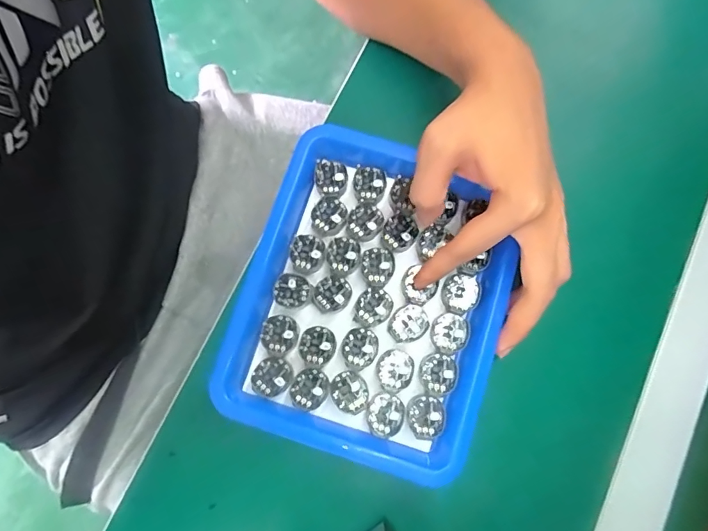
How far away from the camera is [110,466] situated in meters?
0.413

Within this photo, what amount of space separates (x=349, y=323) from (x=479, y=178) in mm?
131

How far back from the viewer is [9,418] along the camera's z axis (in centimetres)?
40.4

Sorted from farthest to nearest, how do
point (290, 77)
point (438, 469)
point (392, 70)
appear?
point (290, 77) > point (392, 70) > point (438, 469)

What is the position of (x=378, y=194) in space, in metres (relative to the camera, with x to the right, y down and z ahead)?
(0.018, -0.053, 0.334)

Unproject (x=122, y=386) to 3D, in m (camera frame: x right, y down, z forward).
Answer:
(-0.208, 0.108, 0.403)

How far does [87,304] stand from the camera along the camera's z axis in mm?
341

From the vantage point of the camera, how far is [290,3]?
1336mm

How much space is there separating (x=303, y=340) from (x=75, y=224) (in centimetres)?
17.1

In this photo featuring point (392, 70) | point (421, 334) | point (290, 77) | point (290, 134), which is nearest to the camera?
point (421, 334)

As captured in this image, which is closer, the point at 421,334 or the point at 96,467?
the point at 421,334

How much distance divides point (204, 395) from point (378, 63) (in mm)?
347

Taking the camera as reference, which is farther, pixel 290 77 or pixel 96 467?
pixel 290 77

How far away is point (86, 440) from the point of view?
15.67 inches

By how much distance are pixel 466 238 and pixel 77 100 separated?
0.829ft

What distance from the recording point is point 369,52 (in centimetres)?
37.6

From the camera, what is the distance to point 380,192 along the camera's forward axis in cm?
33.5

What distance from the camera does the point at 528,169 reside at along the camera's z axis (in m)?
0.256

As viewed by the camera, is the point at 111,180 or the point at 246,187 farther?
the point at 246,187

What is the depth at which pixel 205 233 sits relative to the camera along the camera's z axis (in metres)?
0.431

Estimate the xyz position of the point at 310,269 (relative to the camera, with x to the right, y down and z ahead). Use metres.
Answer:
(-0.031, 0.003, 0.322)

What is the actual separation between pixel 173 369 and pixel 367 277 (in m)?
0.226

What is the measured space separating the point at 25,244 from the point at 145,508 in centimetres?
23.7
